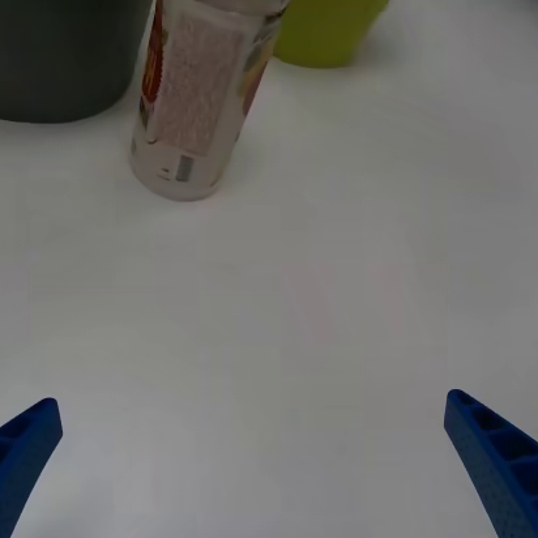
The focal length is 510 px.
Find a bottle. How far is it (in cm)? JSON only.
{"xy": [208, 68], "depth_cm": 26.9}
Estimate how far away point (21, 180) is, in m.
0.323
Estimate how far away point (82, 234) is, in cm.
31.5
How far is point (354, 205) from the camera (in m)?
0.396
